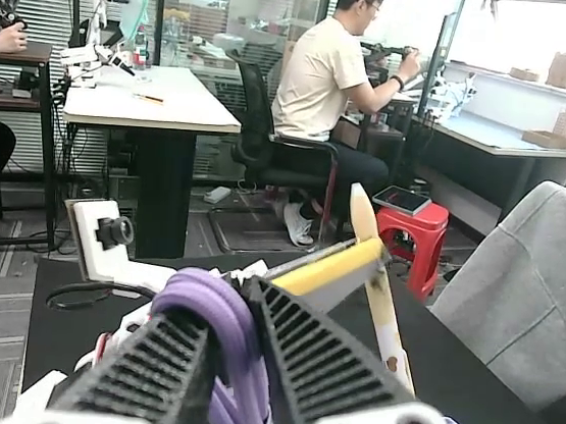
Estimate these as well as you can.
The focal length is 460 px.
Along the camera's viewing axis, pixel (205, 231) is 220.8cm out.
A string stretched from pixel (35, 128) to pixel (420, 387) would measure 227.8cm.
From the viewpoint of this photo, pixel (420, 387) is 55.5cm away.
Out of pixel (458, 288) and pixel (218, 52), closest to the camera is pixel (458, 288).
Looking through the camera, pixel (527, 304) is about 71.3cm away.
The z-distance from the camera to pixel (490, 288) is 76.0cm.
